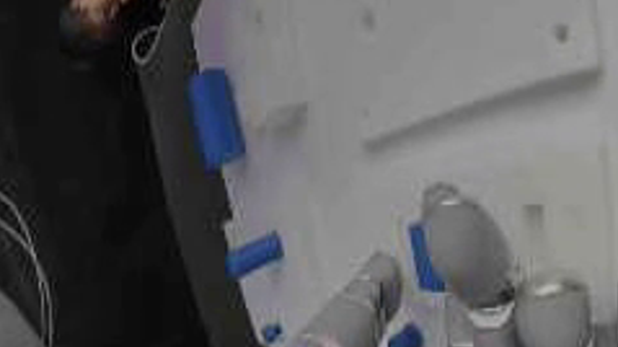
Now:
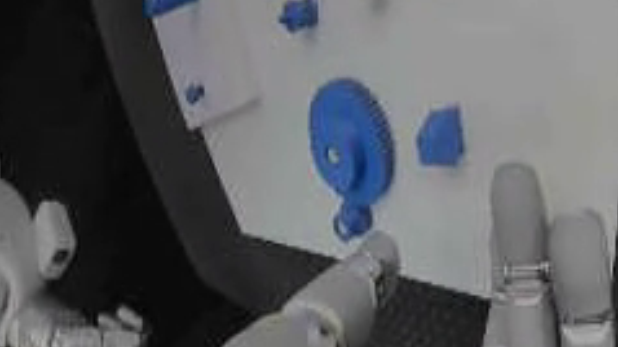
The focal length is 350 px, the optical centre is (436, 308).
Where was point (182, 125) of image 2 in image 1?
[247, 321]
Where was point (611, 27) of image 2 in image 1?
out of view
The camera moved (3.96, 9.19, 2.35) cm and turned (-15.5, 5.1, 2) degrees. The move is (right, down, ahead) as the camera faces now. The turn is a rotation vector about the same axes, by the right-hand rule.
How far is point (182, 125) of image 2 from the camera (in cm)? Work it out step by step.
Match in image 1: (247, 321)
Lens distortion: too large to triangulate
Depth by eye ~ 32.0 cm
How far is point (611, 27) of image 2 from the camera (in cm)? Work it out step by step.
Match in image 1: out of view, so can't triangulate
Depth by eye ~ 9.8 cm
